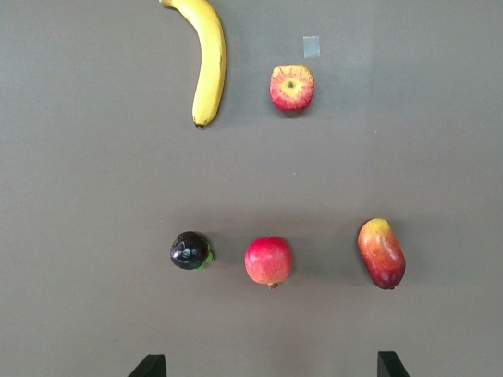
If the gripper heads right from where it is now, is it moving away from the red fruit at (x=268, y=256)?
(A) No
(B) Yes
B
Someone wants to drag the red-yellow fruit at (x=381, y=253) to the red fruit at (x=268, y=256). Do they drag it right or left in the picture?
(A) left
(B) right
A
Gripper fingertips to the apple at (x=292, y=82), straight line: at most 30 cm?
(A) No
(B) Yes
A
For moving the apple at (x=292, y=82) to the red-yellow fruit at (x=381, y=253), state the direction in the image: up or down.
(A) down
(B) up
A
